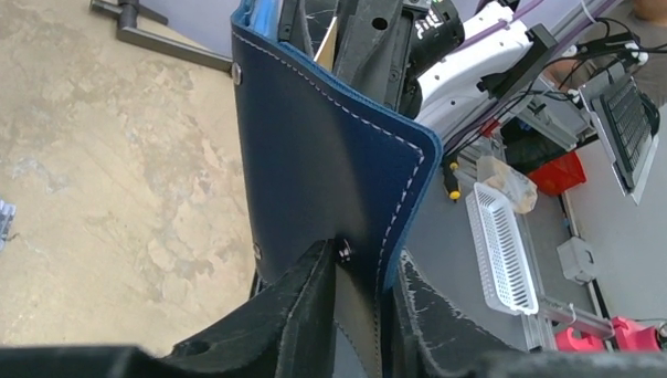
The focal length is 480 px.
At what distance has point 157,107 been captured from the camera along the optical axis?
70.4 cm

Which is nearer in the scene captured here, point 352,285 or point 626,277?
point 352,285

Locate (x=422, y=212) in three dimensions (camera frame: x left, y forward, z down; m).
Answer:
(-0.168, 0.879, 0.044)

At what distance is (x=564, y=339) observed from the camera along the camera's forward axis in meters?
0.873

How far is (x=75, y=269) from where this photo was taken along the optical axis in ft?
1.741

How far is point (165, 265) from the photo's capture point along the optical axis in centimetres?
58.3

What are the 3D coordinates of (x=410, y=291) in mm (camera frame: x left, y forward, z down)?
(-16, 99, 21)

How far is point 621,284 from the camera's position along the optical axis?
96.91 inches

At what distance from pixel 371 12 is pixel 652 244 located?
2.769 m

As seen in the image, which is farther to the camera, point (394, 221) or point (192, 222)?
point (192, 222)

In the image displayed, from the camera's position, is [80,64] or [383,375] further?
[80,64]

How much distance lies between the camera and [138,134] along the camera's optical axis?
2.178 feet

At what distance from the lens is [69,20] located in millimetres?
707

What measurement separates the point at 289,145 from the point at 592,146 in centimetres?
327.9

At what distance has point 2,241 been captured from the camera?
20.05 inches

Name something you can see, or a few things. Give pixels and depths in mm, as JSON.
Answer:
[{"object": "cover", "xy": [319, 146], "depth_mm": 130}]

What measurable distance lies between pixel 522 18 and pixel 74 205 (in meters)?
0.699

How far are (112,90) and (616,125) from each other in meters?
0.717
